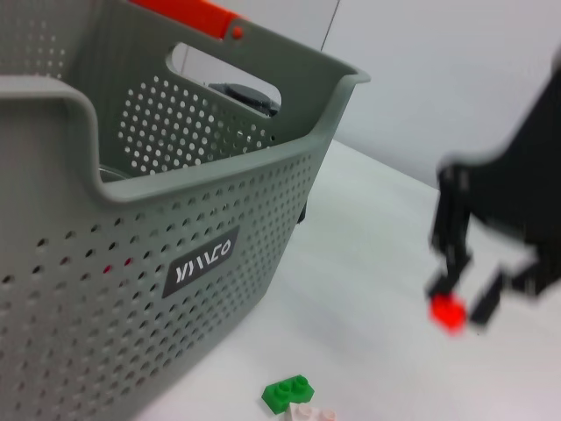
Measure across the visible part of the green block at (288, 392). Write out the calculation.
Real size ≈ 3.0 cm
Edge pixels: (266, 402), (309, 385)
Size in pixels = sqrt((309 - 266)^2 + (402 - 385)^2) = 46 px
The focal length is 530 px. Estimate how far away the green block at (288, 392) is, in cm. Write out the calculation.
Depth = focal length * real size / size in pixels = 530 * 3.0 / 46 = 34.6 cm
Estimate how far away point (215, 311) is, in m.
0.31
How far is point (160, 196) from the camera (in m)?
0.19
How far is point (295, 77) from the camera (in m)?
0.41
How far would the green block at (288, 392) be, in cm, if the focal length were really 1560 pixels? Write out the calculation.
Depth = focal length * real size / size in pixels = 1560 * 3.0 / 46 = 101.7 cm
